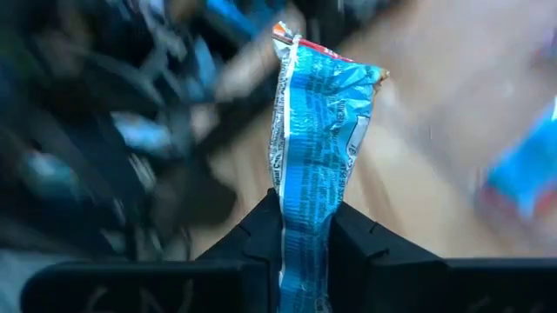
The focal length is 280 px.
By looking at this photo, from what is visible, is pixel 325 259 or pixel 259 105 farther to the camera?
pixel 259 105

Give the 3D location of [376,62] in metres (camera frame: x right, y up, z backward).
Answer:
(0.112, 0.107, -0.318)

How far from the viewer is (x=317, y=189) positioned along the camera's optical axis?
0.274ft

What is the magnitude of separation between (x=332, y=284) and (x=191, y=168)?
0.287 m

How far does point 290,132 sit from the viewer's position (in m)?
0.085

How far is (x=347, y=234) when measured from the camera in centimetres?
7.1

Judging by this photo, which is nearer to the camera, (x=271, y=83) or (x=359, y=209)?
(x=359, y=209)

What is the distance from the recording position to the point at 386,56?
12.25 inches

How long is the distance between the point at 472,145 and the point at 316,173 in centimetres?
20.1

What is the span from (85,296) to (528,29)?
318mm

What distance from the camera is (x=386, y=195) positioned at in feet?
0.845

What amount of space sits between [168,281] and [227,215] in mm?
376

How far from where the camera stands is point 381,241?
0.215 feet

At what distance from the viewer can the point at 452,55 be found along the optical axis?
260 millimetres

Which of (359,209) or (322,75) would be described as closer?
(322,75)

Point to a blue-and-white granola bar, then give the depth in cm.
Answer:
[318,130], 8.6 cm

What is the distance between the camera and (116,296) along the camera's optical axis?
0.033 m

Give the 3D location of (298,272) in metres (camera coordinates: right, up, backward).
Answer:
(0.006, -0.035, -0.084)
